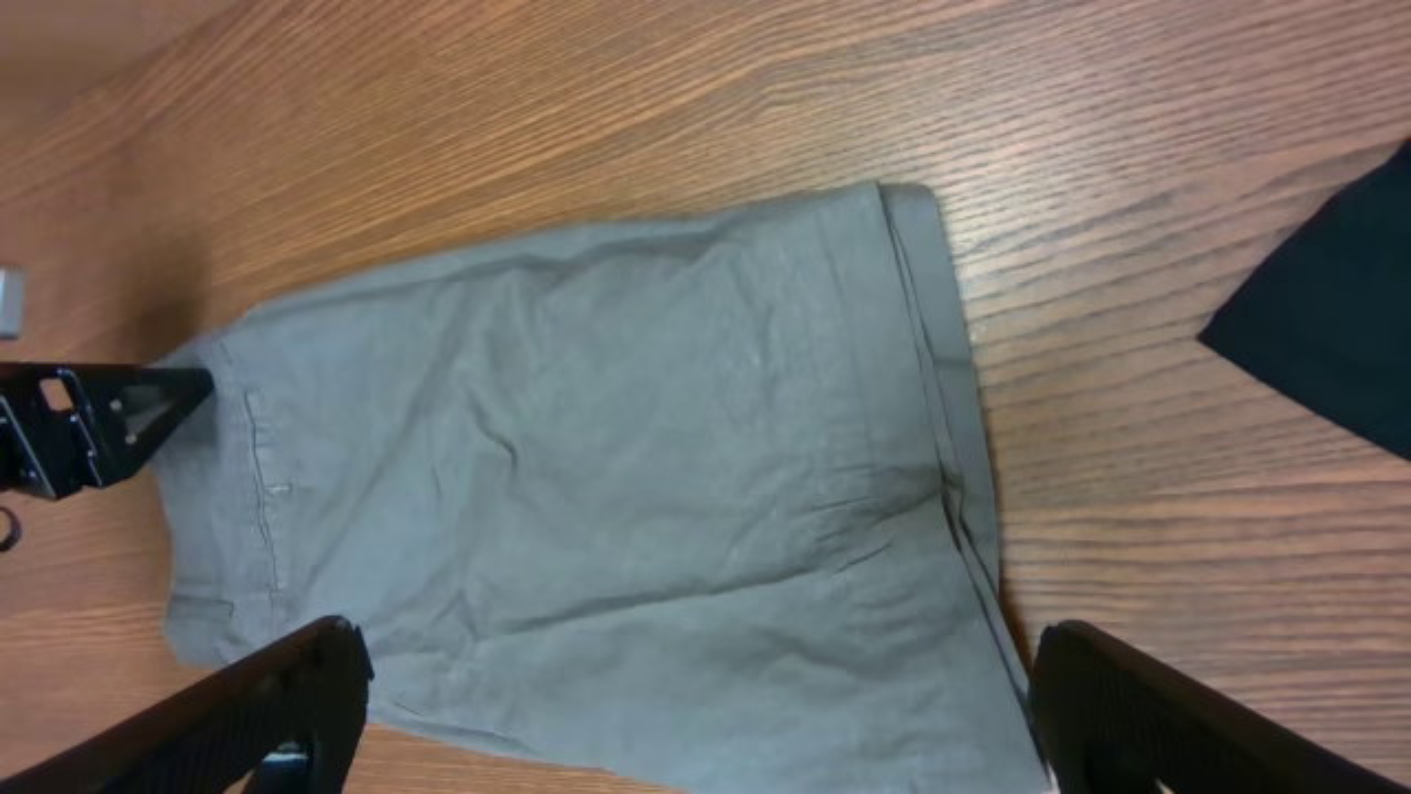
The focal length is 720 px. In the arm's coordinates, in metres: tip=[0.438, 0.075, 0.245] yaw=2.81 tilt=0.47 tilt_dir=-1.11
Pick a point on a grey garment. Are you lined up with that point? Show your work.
Grey garment: at (569, 448)
Going straight down, the gripper lands at: (885, 417)
Error right in the picture ~ -0.165 m
Error up in the picture ~ -0.025 m
Picture right, in the arm's axes = (cos(yaw), sin(yaw)) = (cos(2.81), sin(2.81)) = (-0.946, 0.326)
Picture up, in the arm's axes = (-sin(yaw), cos(yaw)) = (-0.326, -0.946)
Move = error right * picture right + error up * picture up = -0.165 * (-0.946, 0.326) + (-0.025) * (-0.326, -0.946) = (0.164, -0.030) m
Target = tip + move = (0.438, 0.075) + (0.164, -0.030) = (0.602, 0.045) m
Length of the move = sqrt(0.164**2 + (-0.030)**2) = 0.167 m
Lined up (within 0.02 m)? 0.167 >= 0.02, so no
